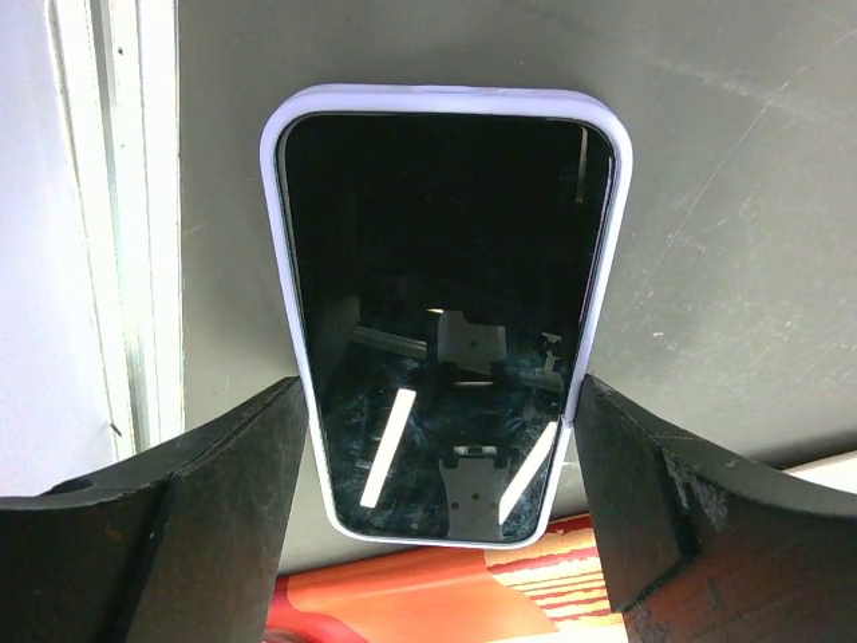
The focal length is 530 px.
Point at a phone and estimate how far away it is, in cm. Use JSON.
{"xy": [445, 217], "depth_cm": 11.5}
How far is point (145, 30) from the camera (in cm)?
10.6
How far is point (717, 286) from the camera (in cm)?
12.8
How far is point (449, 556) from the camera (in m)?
0.20
